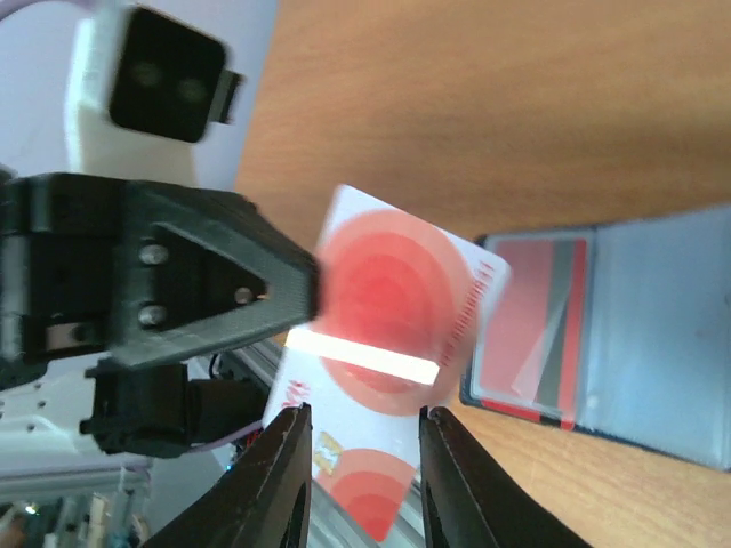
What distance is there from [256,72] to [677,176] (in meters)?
0.63

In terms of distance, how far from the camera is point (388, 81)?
1.288 ft

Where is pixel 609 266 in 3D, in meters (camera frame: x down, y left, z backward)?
(-0.002, -0.116, -0.209)

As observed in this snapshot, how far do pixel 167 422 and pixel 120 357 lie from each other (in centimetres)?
25.9

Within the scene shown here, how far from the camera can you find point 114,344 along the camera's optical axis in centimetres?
15.9

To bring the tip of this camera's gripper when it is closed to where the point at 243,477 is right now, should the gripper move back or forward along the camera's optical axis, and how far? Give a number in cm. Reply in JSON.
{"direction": "back", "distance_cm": 3.1}

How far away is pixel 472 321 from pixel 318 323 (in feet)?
0.16

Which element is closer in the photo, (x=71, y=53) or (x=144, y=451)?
(x=144, y=451)

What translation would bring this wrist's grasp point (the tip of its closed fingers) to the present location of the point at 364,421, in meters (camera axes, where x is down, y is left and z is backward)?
(0.007, 0.000, -0.027)

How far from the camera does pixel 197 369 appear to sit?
598 millimetres

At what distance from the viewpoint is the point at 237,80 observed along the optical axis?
183 mm

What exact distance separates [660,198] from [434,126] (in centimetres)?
17.2

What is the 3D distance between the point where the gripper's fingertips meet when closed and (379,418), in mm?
25

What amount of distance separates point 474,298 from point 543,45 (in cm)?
23.8

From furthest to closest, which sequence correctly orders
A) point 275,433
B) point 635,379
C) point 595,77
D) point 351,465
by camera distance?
point 595,77
point 635,379
point 351,465
point 275,433

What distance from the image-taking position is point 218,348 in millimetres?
145

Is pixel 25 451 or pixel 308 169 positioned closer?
pixel 25 451

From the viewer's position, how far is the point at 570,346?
21.8 centimetres

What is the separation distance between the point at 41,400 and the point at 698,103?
475 mm

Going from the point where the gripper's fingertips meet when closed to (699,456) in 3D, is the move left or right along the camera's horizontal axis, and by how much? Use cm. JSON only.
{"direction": "right", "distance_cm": 12.0}

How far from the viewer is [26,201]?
141 millimetres

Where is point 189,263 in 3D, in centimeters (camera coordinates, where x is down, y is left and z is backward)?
(-0.3, 6.2, -16.1)

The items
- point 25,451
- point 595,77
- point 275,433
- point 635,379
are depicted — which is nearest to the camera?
point 275,433

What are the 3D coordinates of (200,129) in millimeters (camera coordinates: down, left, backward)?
(-57, 65, -180)

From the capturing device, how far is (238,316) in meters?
0.14

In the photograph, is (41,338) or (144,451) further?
(144,451)

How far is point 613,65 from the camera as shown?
23.4 cm
